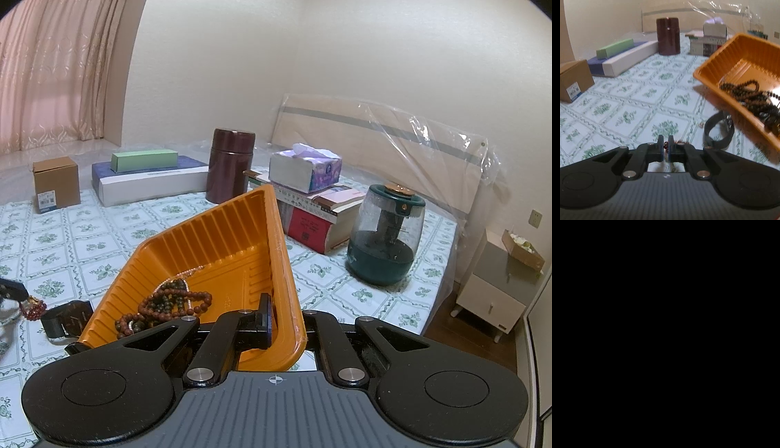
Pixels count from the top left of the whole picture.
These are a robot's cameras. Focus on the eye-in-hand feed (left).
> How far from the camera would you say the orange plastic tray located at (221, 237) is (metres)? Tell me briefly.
Approximately 0.331 meters.
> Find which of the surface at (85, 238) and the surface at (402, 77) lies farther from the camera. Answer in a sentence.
The surface at (402, 77) lies farther out.
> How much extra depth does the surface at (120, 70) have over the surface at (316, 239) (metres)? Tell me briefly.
By about 0.624 meters.
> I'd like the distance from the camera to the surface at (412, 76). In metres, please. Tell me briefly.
Looks like 1.230 meters.
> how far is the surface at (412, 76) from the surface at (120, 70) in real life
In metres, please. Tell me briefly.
Close to 1.822 meters.
